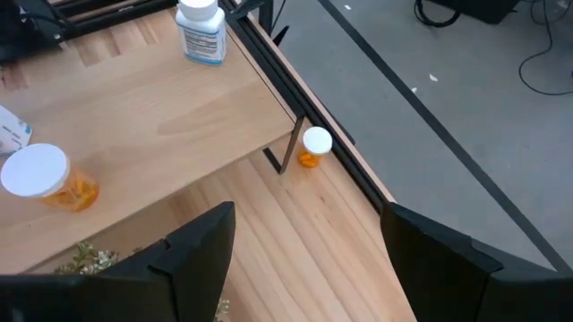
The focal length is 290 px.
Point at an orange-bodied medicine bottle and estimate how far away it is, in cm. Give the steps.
Position in the image: (40, 177)
Opposite edges: (43, 202), (59, 149)
Size in pixels = √((59 − 43)² + (202 − 149)²) = 55 px
Actual size ≈ 4.5 cm
Depth = focal length × actual size / size in pixels = 290 × 4.5 / 55 = 23.7 cm
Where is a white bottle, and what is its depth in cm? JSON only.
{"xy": [200, 18], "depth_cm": 32.2}
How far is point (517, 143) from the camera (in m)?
1.67
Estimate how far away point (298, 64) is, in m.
1.68
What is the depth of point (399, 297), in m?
0.43
